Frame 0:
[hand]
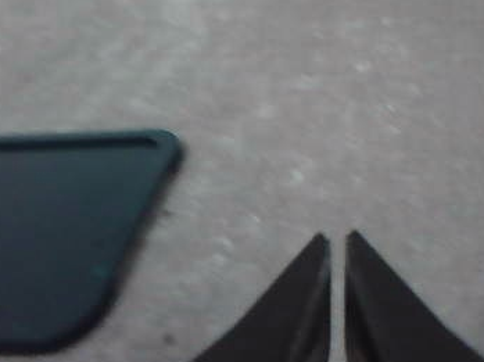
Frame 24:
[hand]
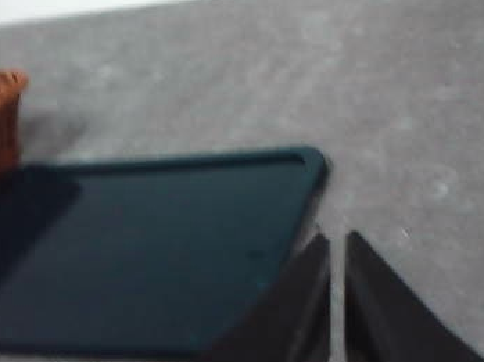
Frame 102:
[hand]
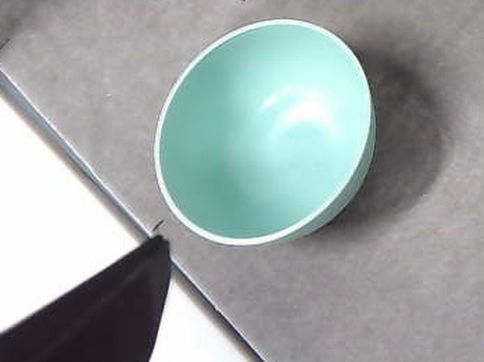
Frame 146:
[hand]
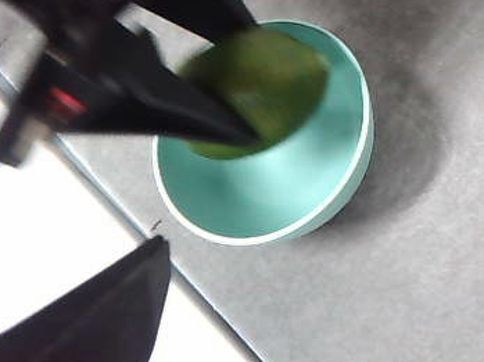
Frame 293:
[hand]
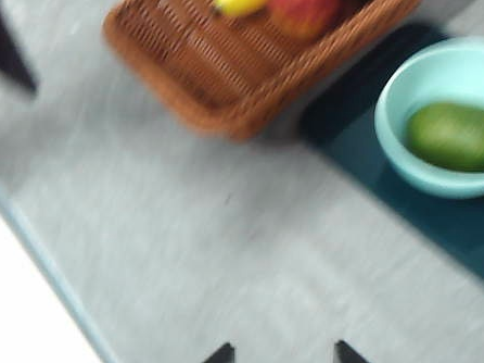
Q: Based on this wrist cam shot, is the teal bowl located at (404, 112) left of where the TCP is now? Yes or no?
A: No
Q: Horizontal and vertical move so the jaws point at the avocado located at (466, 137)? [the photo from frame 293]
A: 5.0 inches to the right / 0.6 inches up
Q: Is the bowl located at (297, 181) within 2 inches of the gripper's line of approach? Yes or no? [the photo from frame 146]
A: No
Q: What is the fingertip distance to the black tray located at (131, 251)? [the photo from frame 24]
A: 11.0 inches
